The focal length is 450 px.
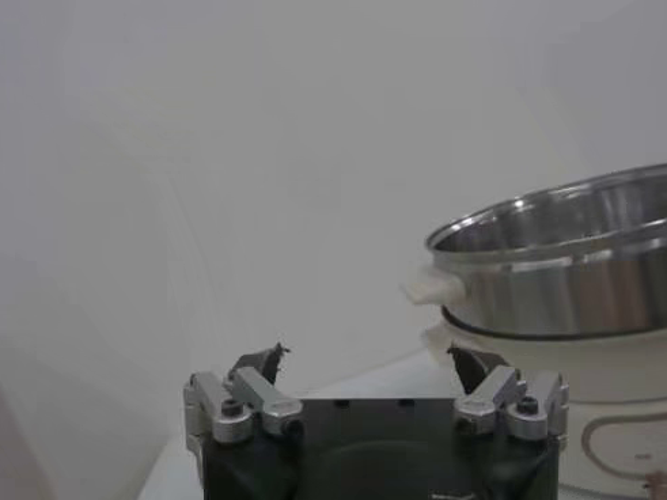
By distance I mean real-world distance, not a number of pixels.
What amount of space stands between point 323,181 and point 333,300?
0.186 metres

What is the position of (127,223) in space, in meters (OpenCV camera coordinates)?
(-0.294, -0.038, 0.642)

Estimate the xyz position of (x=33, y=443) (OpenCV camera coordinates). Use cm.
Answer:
(-44.8, 28.9, 66.9)

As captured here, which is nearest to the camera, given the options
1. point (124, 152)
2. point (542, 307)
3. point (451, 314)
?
point (542, 307)

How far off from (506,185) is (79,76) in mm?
640

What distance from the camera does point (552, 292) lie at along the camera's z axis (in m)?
0.302

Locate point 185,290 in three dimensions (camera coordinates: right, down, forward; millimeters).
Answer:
(-220, 60, 670)

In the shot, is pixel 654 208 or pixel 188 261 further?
pixel 188 261

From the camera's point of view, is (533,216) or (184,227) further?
(184,227)

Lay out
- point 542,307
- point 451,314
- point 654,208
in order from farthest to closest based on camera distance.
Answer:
point 654,208 → point 451,314 → point 542,307

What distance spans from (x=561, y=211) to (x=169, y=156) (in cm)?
51.9

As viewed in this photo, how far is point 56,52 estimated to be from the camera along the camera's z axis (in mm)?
595

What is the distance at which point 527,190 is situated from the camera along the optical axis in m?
0.718

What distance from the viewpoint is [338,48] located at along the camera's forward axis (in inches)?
25.44

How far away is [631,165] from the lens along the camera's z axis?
0.726 metres

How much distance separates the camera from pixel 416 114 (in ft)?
2.216

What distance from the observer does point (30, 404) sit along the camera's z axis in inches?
25.99

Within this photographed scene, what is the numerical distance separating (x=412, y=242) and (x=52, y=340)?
0.554 meters

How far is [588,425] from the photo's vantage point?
309 mm

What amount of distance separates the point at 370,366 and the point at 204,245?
32.5 centimetres

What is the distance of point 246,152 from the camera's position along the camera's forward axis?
651 millimetres

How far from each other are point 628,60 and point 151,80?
72.9 centimetres
